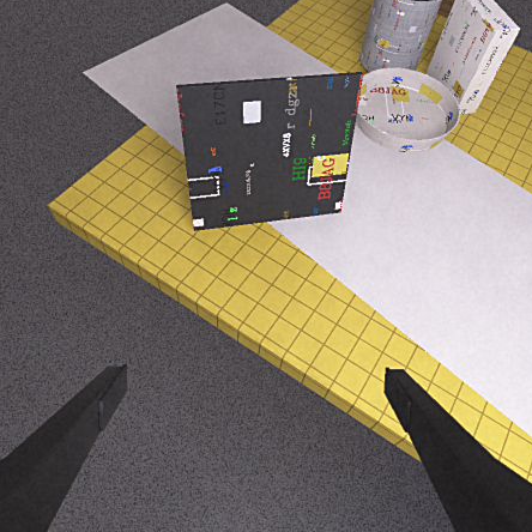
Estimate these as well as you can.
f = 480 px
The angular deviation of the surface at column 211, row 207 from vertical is 13 deg.
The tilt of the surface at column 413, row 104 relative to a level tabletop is 0 deg.
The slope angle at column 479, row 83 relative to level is 90 deg.
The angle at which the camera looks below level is 59 deg.
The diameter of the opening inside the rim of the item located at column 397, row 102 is 4.7 inches.
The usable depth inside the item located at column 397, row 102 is 0.8 inches.
